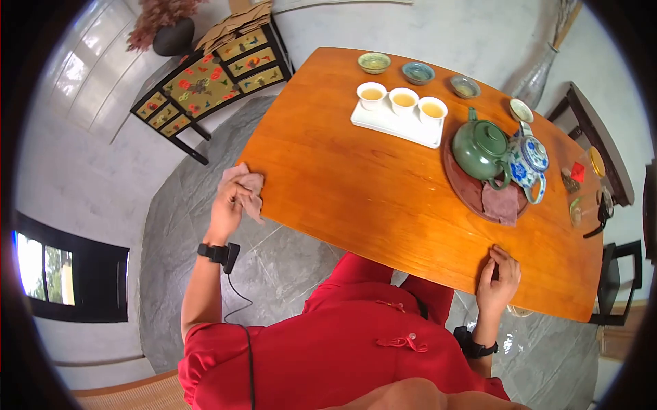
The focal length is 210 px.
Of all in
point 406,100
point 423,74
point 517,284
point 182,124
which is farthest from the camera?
point 182,124

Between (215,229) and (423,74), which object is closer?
(215,229)

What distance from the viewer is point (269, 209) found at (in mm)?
429

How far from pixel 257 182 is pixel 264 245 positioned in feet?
2.771

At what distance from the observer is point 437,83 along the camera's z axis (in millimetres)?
468

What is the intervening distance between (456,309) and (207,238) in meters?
1.236

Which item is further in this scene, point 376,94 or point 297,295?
point 297,295

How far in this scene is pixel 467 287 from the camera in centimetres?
33.7

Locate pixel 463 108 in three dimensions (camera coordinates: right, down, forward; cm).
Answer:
(33.1, -27.6, 43.7)

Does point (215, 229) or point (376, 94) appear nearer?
point (215, 229)

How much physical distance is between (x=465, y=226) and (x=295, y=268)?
948 mm

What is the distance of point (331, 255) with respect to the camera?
113.2cm

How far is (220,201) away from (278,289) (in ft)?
2.887

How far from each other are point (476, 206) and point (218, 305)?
0.561m

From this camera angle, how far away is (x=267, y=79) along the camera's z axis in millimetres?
874

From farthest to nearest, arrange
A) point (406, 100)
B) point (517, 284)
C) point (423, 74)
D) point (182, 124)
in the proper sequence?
1. point (182, 124)
2. point (423, 74)
3. point (406, 100)
4. point (517, 284)

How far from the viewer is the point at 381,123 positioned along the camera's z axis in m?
0.438

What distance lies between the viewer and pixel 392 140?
1.454ft

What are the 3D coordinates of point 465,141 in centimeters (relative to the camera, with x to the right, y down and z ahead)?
(24.7, -13.8, 34.0)

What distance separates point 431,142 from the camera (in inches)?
16.11

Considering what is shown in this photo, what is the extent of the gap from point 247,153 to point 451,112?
1.735ft

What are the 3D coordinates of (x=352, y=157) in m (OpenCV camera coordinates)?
(0.029, -0.116, 0.438)

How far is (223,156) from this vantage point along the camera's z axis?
1417mm
